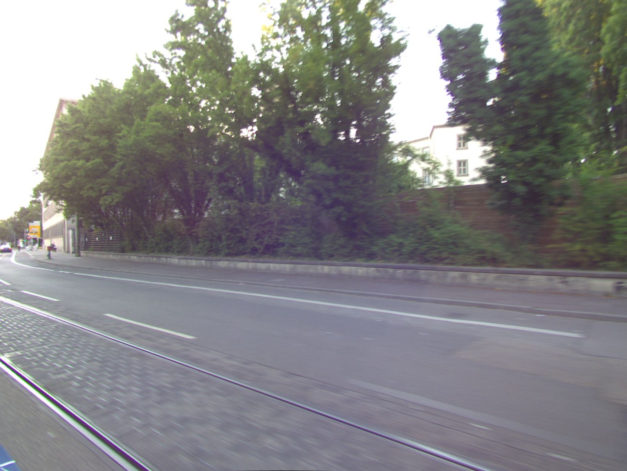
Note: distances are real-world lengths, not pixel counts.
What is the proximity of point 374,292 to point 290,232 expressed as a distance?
6.90 meters

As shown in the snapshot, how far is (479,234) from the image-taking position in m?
12.0

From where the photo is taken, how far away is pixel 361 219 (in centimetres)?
1556

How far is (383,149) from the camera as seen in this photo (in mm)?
12923

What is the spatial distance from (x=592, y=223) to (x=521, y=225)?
1.95 metres

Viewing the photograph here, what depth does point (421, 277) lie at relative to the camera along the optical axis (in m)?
12.2

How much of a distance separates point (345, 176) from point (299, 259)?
4495 mm

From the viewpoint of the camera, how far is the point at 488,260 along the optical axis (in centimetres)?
1184

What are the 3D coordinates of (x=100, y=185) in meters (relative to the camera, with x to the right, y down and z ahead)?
(-13.01, -3.01, 23.05)

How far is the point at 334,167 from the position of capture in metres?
13.9

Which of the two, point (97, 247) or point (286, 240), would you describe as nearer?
point (286, 240)

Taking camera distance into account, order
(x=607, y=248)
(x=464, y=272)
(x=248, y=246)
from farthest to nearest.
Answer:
(x=248, y=246), (x=464, y=272), (x=607, y=248)

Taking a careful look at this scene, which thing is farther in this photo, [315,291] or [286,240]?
[286,240]

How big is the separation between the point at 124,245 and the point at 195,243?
12.2 m

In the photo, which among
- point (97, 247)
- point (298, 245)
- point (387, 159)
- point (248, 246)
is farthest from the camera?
point (97, 247)

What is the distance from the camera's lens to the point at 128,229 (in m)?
29.8

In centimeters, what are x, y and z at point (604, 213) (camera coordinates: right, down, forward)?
(689, -51, 983)

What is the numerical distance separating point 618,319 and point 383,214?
28.5 ft

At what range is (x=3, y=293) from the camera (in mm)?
11667

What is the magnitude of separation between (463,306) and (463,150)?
2320 inches

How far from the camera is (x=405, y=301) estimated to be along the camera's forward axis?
9.93 m

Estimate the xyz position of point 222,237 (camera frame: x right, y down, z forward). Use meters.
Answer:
(-4.63, 0.12, 19.63)

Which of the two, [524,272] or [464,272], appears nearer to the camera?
[524,272]
